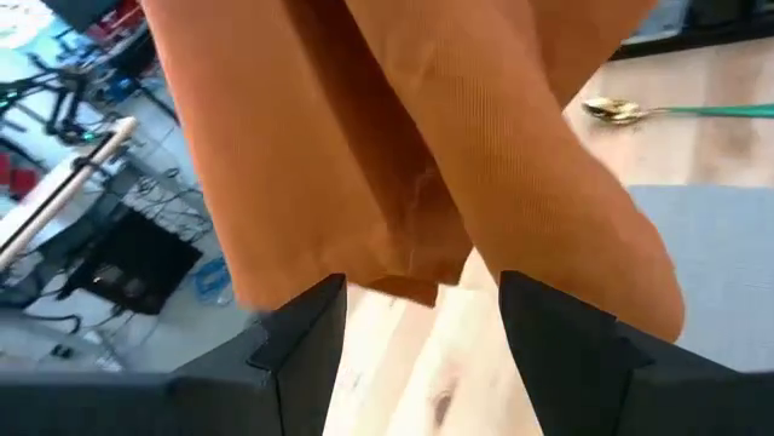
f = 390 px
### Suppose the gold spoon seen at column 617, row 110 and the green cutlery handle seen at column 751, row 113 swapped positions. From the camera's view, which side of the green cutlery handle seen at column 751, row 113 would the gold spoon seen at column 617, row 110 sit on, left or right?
Right.

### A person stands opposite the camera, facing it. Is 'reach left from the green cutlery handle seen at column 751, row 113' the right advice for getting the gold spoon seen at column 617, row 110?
No.

